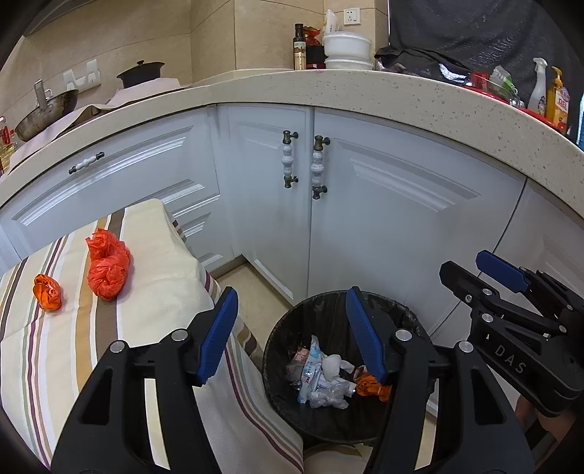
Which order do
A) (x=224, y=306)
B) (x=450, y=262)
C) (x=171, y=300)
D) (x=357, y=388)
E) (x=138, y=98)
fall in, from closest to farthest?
1. (x=224, y=306)
2. (x=450, y=262)
3. (x=171, y=300)
4. (x=357, y=388)
5. (x=138, y=98)

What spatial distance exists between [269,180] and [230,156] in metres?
0.199

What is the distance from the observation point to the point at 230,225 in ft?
2.813

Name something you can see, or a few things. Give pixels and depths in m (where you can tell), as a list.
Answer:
- black-lined trash bin (277, 350): 0.336 m
- striped tablecloth (157, 277): 0.195 m
- white cabinets (365, 204): 0.355 m
- small orange wad (47, 287)

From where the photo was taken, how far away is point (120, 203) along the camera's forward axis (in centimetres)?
51.1

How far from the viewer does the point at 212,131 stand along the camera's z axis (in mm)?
617

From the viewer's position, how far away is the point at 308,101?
309 millimetres

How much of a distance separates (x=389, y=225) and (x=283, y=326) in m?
0.239

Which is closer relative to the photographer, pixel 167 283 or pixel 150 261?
pixel 167 283

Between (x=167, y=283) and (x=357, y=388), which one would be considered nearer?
(x=167, y=283)

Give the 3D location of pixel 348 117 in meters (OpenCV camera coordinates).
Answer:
(0.084, -0.178, 0.299)

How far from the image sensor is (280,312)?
0.832 meters

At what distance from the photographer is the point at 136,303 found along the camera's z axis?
0.548 ft

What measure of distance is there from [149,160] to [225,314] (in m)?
0.623

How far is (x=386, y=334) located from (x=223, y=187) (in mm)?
750

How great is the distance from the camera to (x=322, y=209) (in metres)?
0.441

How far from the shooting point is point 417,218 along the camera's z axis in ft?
0.944

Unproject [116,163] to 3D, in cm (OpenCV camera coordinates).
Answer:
(-48.4, -20.0, 45.3)
